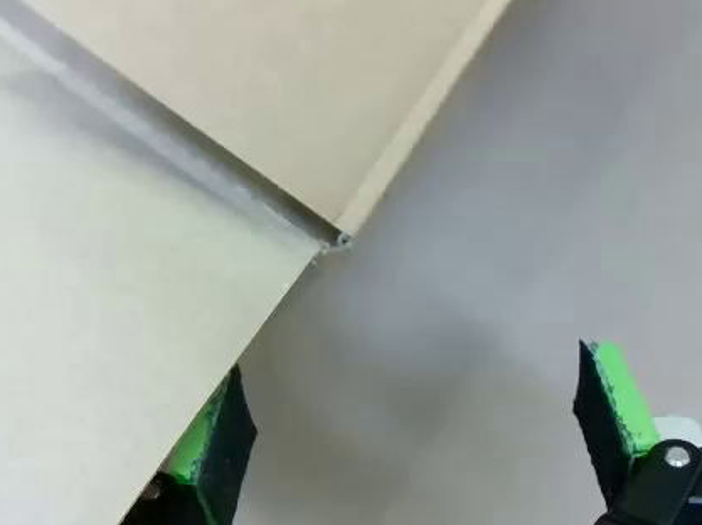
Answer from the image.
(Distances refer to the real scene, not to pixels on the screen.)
Prompt: How much is the distance from the point at x=505, y=47 to the point at x=290, y=63?
Response: about 6.5 inches

Prompt: Need depth of the point at x=505, y=47 from the camera.
Response: about 10.5 inches

Prompt: Calculate the distance from the point at x=536, y=345 to the point at x=541, y=376.
Response: about 0.5 inches

Prompt: What is the distance between the camera and the point at x=578, y=93?
Response: about 10.5 inches

Prompt: Can you tell how far the point at x=541, y=376 is from the camera?
Response: about 10.1 inches

Prompt: How far into the scene is the point at x=536, y=345, counting from the camera?
Response: about 10.1 inches

Prompt: How far into the scene is the point at x=292, y=369, counting from the camera?
Response: about 9.8 inches

Prompt: How far does the point at x=290, y=63 lie from the point of view of this shot?
Response: about 5.4 inches

